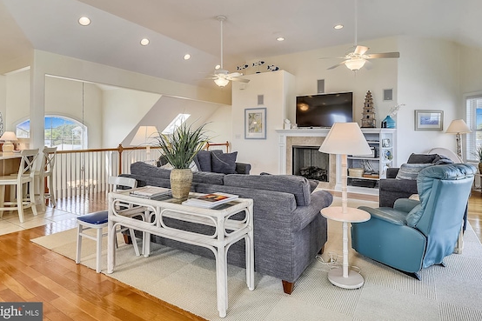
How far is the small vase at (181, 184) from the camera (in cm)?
243.2
